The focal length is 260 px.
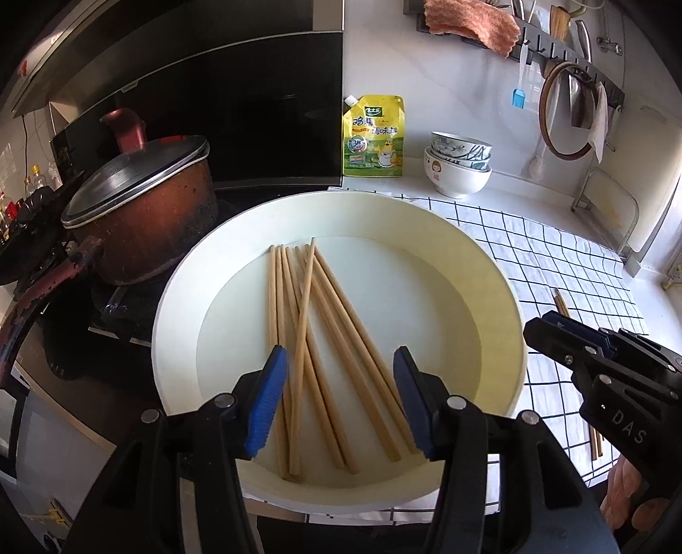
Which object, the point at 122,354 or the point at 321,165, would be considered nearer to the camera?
the point at 122,354

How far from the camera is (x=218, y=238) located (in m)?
0.232

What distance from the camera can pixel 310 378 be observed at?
0.612 feet

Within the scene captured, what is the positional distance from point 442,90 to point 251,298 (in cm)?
51.1

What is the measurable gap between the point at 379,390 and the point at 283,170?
1.407 ft

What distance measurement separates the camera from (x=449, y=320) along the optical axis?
230 millimetres

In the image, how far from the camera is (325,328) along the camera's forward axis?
0.223 metres

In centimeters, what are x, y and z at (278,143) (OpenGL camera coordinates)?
(-11.2, 26.0, -41.6)

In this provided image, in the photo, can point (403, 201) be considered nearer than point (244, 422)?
No

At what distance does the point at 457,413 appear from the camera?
6.8 cm

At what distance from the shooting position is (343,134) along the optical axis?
0.421 metres

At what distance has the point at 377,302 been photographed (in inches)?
9.63

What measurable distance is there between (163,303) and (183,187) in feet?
0.350

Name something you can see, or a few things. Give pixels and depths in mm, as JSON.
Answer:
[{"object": "basin", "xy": [490, 273], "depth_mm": 206}, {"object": "yellow pouch", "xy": [374, 137], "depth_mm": 451}, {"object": "chopsticks", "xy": [307, 324], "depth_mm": 221}, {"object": "lidded pot", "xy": [141, 209], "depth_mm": 165}]

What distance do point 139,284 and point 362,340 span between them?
225mm

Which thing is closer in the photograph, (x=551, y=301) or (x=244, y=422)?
(x=244, y=422)

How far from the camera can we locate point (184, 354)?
0.590 ft

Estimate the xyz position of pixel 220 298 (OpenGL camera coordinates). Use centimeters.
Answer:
(-12.1, -1.3, -24.3)
